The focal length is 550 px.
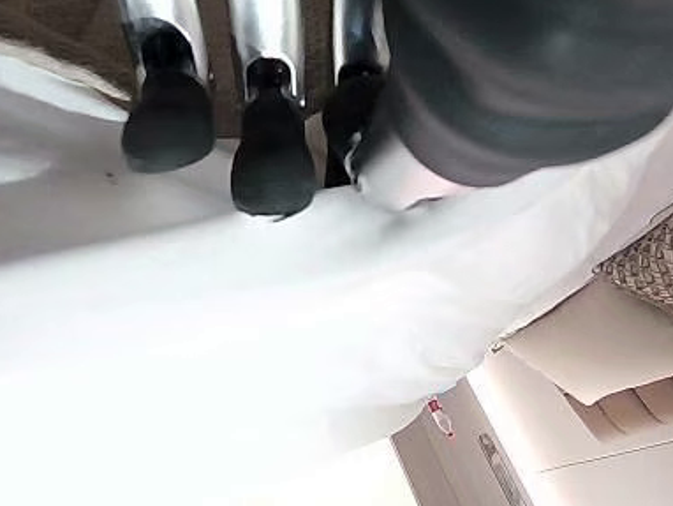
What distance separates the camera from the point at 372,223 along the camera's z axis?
0.175m

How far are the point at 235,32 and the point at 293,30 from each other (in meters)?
0.014

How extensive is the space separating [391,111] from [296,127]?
1.89 inches

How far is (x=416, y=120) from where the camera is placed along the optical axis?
0.085 meters

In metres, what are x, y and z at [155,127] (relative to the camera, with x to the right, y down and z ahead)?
(-0.039, -0.027, 0.115)

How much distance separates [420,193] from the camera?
0.363 feet

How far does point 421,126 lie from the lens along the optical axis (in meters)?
0.085

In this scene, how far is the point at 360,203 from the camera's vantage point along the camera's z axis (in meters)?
0.171

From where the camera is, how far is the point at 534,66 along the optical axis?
6.4 cm

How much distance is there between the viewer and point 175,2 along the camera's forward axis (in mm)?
114

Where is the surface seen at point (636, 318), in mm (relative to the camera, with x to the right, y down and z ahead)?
(634, 135, 1282)

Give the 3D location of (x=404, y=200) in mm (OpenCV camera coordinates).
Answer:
(14, -11, 117)

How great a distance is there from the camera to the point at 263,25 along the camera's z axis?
12.6 centimetres

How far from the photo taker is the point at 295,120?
5.34 inches
